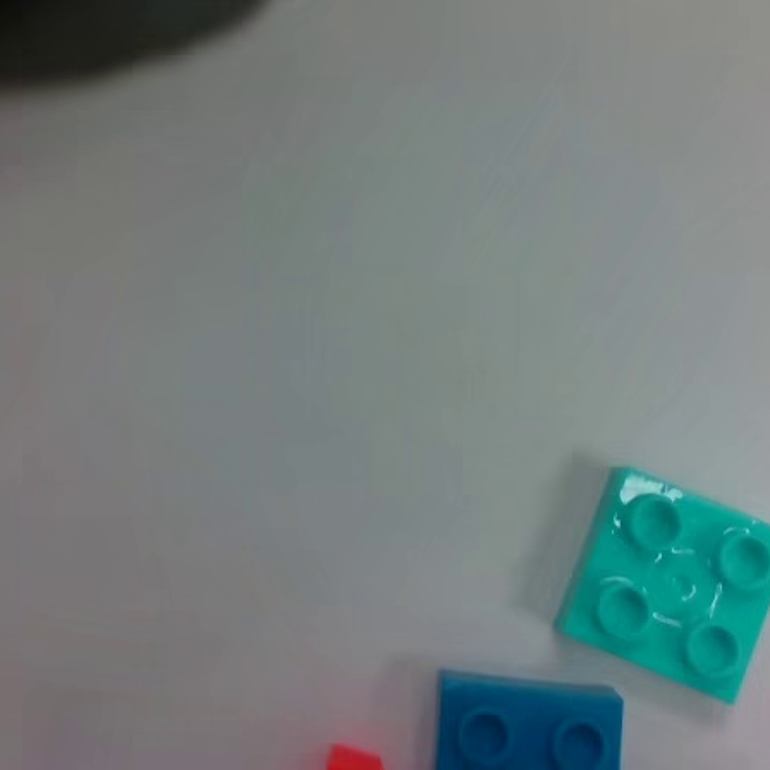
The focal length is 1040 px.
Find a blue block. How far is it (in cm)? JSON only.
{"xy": [499, 722], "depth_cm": 18.0}
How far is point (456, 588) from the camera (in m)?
0.19
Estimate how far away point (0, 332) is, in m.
0.20
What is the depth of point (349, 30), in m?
0.20
